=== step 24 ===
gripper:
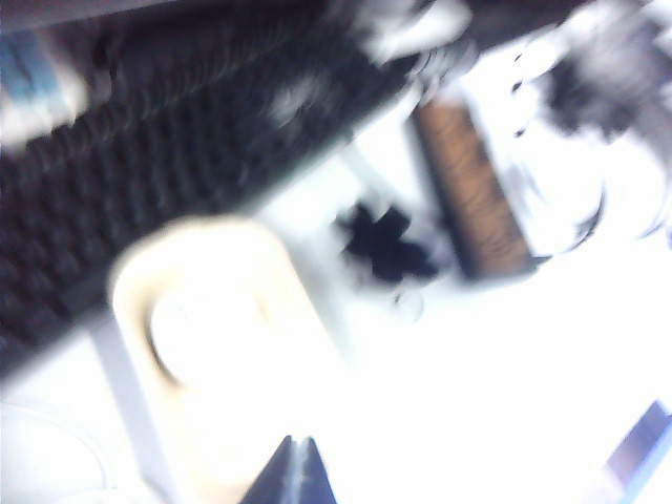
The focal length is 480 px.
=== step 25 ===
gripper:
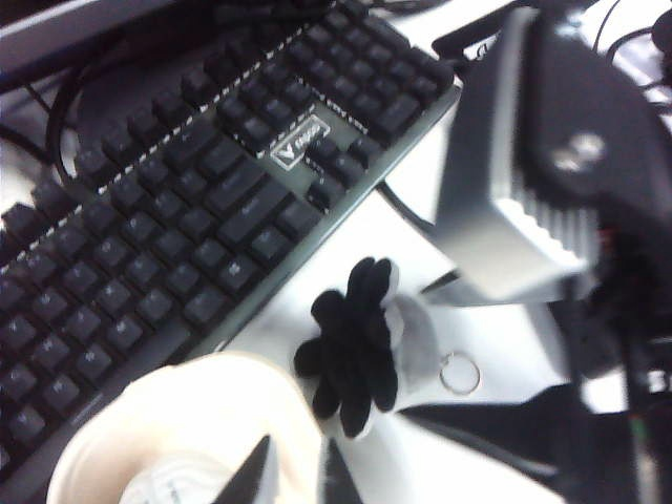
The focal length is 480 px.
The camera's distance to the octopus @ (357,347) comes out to 240 millimeters.
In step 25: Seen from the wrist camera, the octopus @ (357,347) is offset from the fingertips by 14 millimeters right.
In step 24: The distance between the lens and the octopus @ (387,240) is 437 millimeters.
